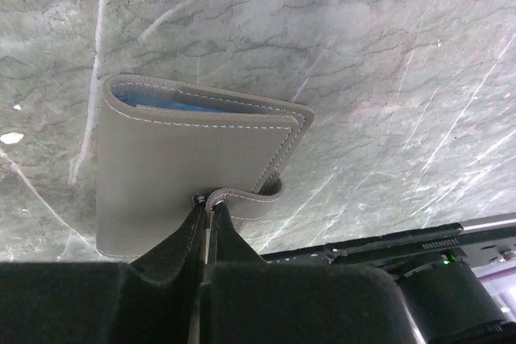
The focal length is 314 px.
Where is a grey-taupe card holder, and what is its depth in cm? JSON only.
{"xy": [183, 171], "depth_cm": 13.2}
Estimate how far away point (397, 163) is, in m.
0.175
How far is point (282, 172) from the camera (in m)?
0.162
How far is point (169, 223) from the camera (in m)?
0.161
